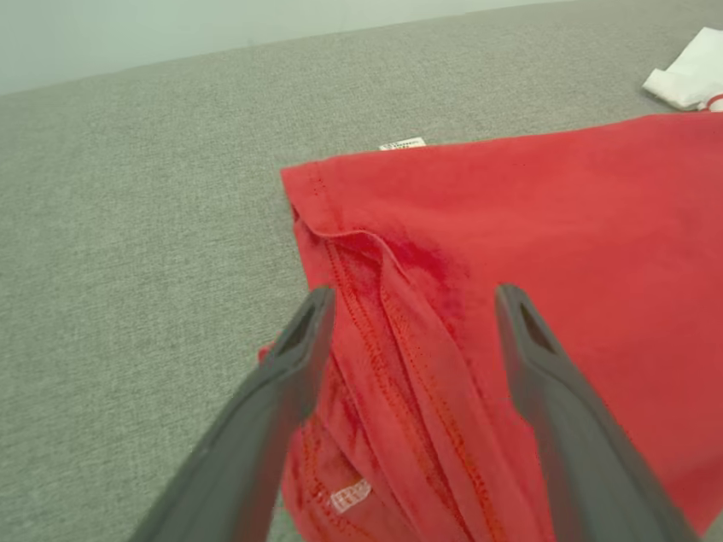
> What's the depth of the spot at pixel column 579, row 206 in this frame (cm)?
It's roughly 18.9 cm from the lens.
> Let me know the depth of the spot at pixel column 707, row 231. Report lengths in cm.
The camera is 17.4 cm from the spot at pixel column 707, row 231.
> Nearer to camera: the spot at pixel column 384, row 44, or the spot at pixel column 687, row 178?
Should be the spot at pixel column 687, row 178.
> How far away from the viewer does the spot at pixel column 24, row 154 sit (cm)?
Roughly 25.1 cm from the viewpoint.
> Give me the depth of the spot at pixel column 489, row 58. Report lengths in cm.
I'd say 28.9 cm.
